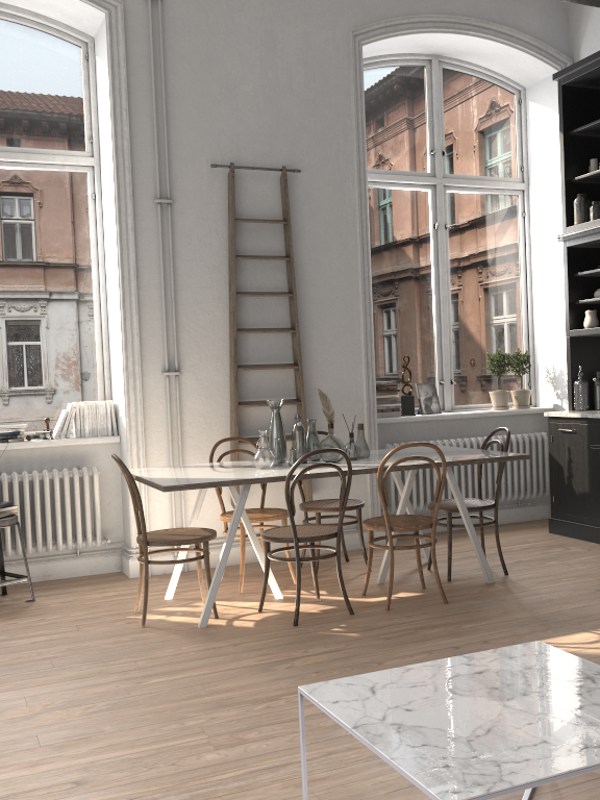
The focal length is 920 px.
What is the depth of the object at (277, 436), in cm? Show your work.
Opposite edges: (274, 399), (279, 466)
Real size ≈ 40.2 cm
Apparent size = √((279 - 274)² + (466 - 399)²) = 67 px
Depth = focal length · real size / apparent size = 920 · 40.2 / 67 = 552.0 cm
